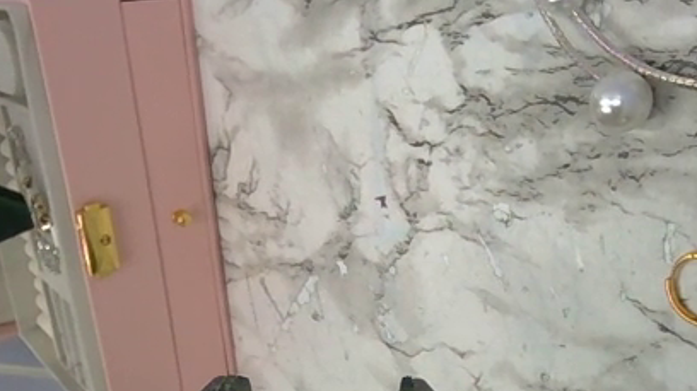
> Would you say the pearl at x=619, y=93 is wider than 4 cm? (yes/no)
no
> For this image, determine the depth of the pink jewelry box at x=76, y=123.
It's about 34.8 cm away.
> The pearl at x=619, y=93 and the pink jewelry box at x=76, y=123: distance?
About 25.8 cm apart.
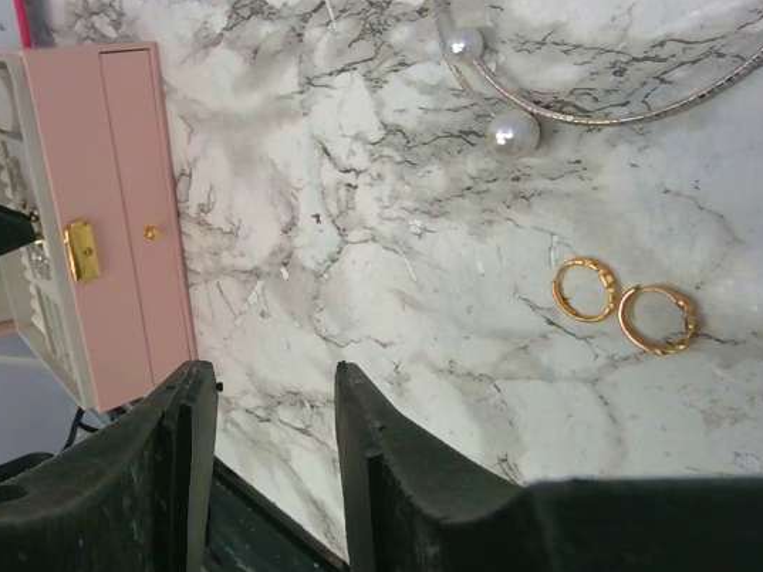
> For this image, determine the depth of the pearl at x=515, y=135.
It's about 18.5 cm away.
> The pearl at x=515, y=135 and the pink jewelry box at x=88, y=293: distance?
About 28.1 cm apart.
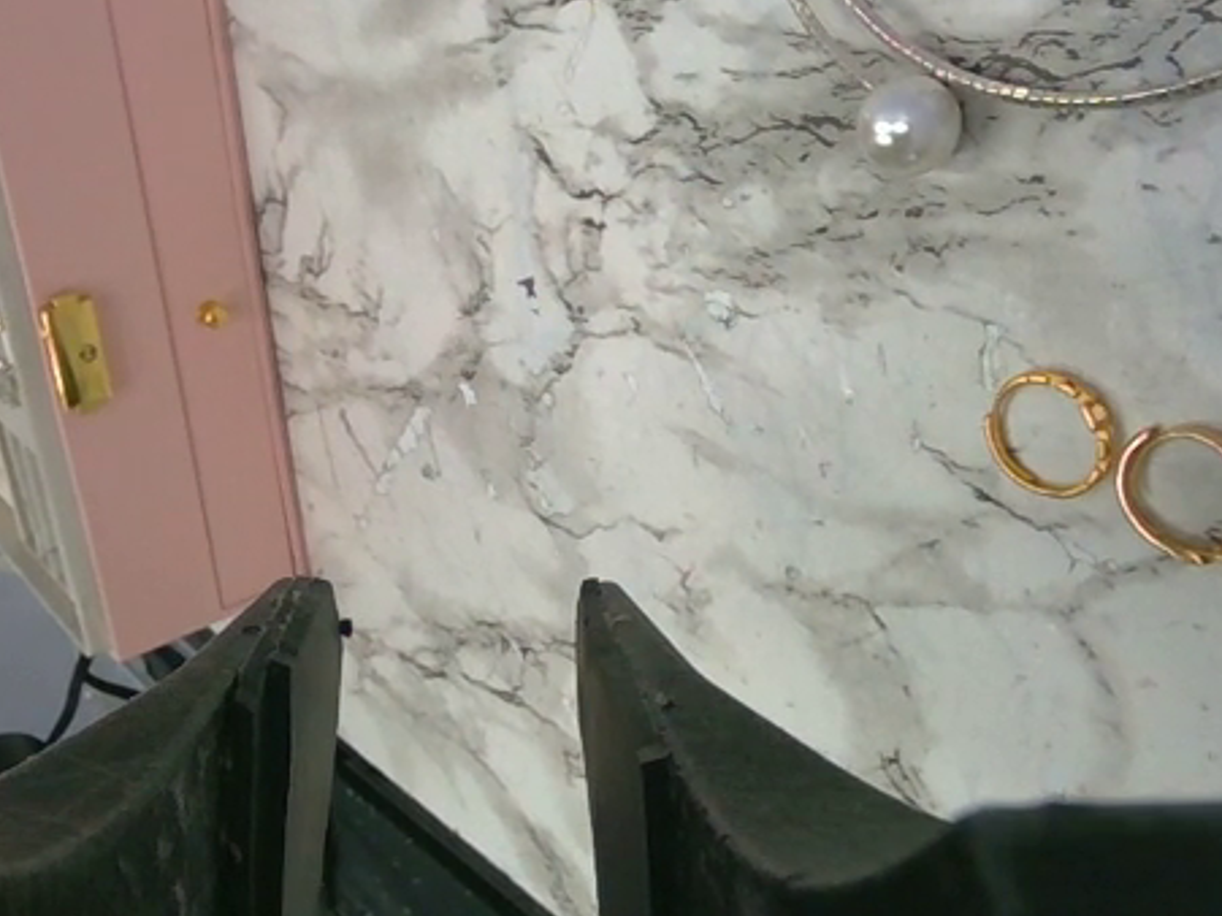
> For this image, determine the depth of the pearl at x=914, y=123.
It's about 17.7 cm away.
